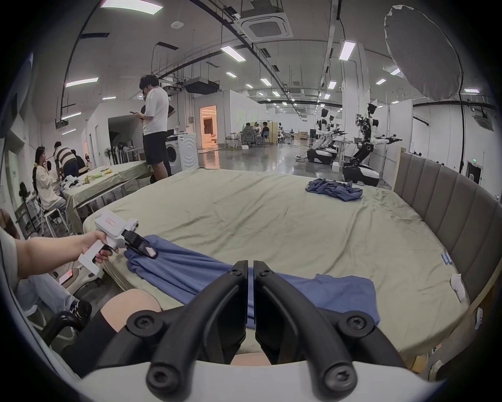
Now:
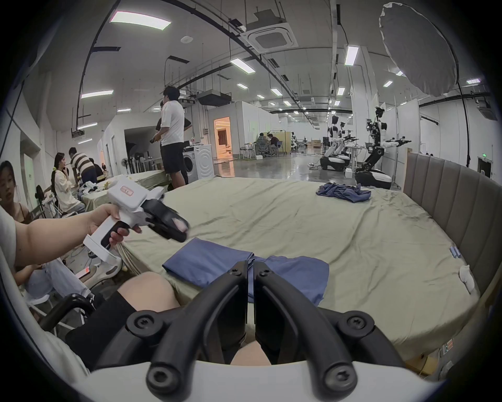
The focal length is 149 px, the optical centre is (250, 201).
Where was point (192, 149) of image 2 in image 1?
[176, 138]
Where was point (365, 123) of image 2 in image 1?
[355, 118]
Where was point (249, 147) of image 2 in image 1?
[235, 137]
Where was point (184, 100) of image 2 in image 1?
[171, 88]
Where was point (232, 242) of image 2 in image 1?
[215, 248]
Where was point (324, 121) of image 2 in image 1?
[312, 113]
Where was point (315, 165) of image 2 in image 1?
[302, 157]
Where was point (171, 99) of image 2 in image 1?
[155, 86]
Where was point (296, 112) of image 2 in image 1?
[284, 103]
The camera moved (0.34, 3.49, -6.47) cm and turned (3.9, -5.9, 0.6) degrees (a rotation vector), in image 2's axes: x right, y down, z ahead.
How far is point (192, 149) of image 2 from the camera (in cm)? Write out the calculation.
Same point in image 1: (176, 138)
Lens distortion: too large to triangulate
Depth by eye ≈ 284.8 cm
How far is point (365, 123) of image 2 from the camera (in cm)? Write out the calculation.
Same point in image 1: (355, 118)
Lens distortion: too large to triangulate
Depth by eye ≈ 412.5 cm
